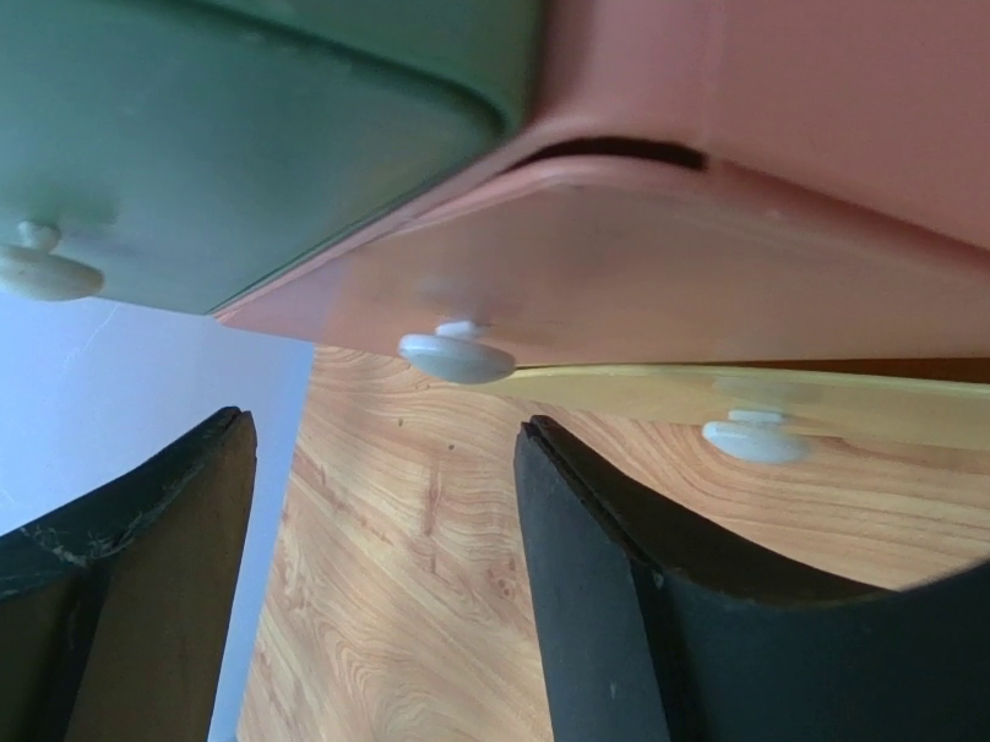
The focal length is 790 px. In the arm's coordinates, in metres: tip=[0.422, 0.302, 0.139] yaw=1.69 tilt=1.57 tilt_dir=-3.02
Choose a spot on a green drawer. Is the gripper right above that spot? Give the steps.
Green drawer: pixel (170, 78)
Going straight down, the gripper lands at: (859, 539)
Error right in the image ≈ 0.086 m (as if seen from straight overhead; perspective puts the point's pixel left of the landing spot)
Error up in the image ≈ -0.034 m (as if seen from straight overhead; perspective puts the point's pixel above the landing spot)
Image right, in the arm's axes = (cos(yaw), sin(yaw)) = (cos(1.69), sin(1.69)) = (-0.119, 0.993)
Image up, in the arm's axes = (-sin(yaw), cos(yaw)) = (-0.993, -0.119)
Move = error right × image right + error up × image up = 0.086 × (-0.119, 0.993) + (-0.034) × (-0.993, -0.119) = (0.024, 0.089) m
Target = tip + move = (0.422, 0.302) + (0.024, 0.089) = (0.446, 0.391) m
Length of the move = √(0.024² + 0.089²) = 0.092 m
Lined up (within 0.02 m)? 0.092 ≥ 0.02, so no
